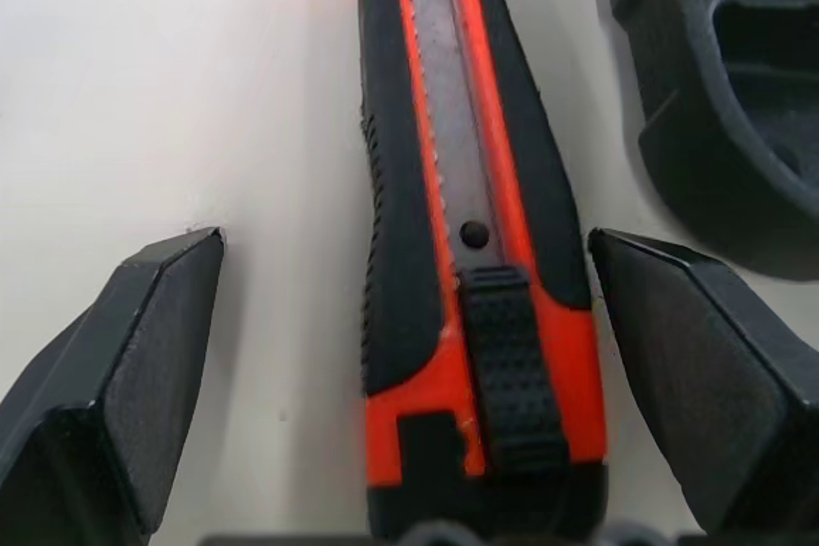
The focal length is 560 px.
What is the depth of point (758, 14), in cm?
11.2
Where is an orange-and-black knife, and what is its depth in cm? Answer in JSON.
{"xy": [483, 383], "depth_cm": 7.9}
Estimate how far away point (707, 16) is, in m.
0.098
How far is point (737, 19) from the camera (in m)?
0.111
